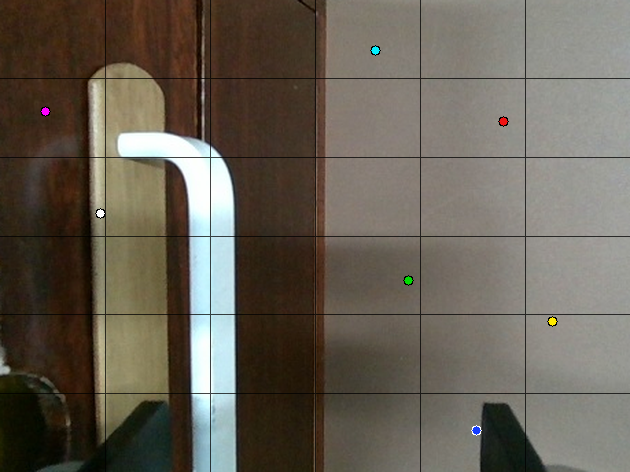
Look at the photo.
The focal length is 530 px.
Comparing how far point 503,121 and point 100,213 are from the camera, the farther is point 503,121.
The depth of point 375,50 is 285 millimetres.
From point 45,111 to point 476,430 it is 245 millimetres.
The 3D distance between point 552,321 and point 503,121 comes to 103 millimetres.
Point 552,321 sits 256 millimetres from the camera.
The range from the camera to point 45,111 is 140 millimetres.
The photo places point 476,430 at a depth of 276 millimetres.
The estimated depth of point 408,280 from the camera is 286 millimetres.
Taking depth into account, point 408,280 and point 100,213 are 175 millimetres apart.
